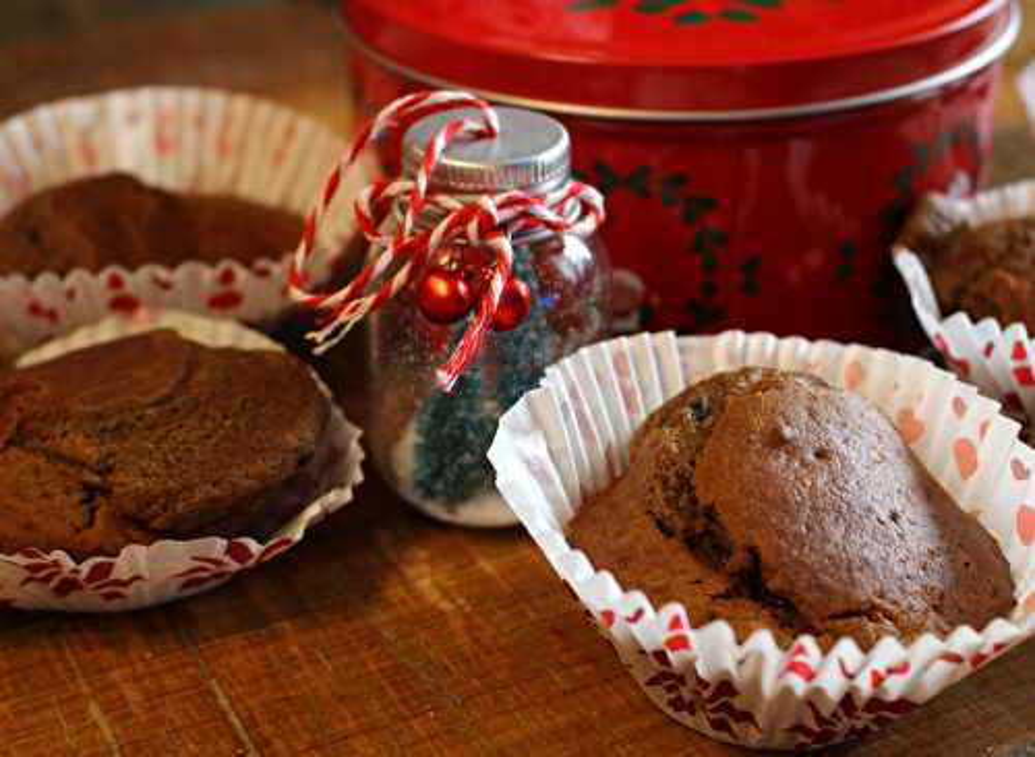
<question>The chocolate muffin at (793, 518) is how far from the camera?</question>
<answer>approximately 35.8 cm</answer>
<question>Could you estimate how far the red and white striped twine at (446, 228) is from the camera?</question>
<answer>approximately 38.5 cm</answer>
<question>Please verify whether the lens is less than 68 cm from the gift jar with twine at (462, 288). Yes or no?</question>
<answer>yes</answer>
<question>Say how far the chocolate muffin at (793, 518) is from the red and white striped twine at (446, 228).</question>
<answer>approximately 8.2 cm</answer>
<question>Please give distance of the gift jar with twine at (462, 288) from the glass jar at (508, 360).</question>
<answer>approximately 2.2 cm</answer>
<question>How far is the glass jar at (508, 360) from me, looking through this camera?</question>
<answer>approximately 40.3 cm</answer>
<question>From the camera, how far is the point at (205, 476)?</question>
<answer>approximately 38.9 cm</answer>
